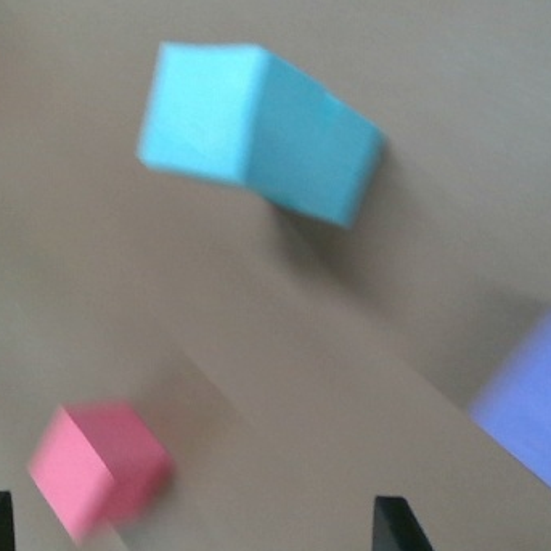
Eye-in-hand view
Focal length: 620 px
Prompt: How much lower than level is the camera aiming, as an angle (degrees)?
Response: 58

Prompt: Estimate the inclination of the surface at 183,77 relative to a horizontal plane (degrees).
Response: 1

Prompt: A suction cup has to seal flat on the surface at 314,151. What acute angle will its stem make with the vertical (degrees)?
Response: 90

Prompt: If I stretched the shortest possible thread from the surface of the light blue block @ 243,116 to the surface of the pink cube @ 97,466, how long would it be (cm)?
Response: 17.5

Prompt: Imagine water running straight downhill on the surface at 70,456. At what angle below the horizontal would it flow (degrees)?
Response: 5

